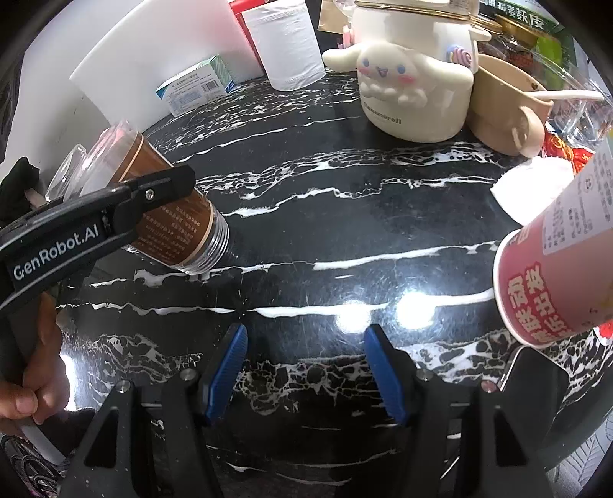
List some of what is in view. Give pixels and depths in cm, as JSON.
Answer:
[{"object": "table", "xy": [344, 215], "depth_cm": 16.7}]

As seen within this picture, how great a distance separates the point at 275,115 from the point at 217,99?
0.549ft

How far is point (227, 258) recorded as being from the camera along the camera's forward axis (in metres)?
0.18

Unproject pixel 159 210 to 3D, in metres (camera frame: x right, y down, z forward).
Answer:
(-0.083, -0.031, 0.113)

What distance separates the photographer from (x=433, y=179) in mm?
159

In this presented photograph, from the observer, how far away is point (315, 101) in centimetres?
23.1

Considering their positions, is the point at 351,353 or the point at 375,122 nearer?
the point at 351,353

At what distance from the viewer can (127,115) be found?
0.32m

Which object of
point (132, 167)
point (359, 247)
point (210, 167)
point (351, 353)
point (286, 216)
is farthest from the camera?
point (210, 167)

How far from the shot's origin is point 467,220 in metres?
0.14

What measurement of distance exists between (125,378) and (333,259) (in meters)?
0.23

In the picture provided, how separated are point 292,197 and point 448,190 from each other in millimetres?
126

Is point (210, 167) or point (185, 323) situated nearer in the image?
point (185, 323)

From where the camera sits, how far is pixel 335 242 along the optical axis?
0.529ft

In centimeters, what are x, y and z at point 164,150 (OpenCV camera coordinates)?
(-21.8, -17.6, 28.6)

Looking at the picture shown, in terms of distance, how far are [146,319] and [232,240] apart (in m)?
0.12

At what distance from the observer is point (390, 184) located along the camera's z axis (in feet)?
0.55

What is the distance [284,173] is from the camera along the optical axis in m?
0.20
